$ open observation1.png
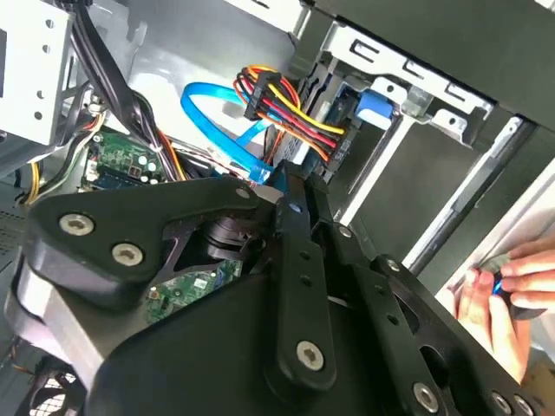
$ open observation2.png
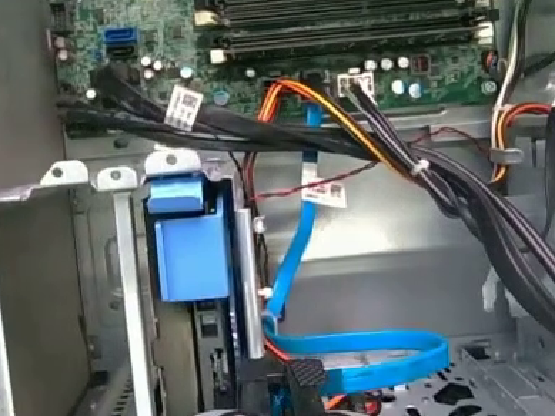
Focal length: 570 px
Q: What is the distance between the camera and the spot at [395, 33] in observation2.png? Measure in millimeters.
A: Somewhere near 303 millimetres.
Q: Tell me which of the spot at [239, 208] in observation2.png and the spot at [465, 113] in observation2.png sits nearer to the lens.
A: The spot at [239, 208] in observation2.png, by the look of it.
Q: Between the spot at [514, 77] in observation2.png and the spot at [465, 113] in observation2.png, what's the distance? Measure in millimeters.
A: Estimated: 32 millimetres.
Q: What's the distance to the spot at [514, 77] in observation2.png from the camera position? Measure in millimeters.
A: Its depth is about 311 millimetres.
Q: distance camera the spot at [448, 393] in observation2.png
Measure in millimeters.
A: 307 millimetres, roughly.
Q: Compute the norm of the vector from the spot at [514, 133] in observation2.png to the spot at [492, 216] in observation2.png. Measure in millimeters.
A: Best guess: 78 millimetres.
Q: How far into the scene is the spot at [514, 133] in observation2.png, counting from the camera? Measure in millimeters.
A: It's roughly 301 millimetres from the lens.
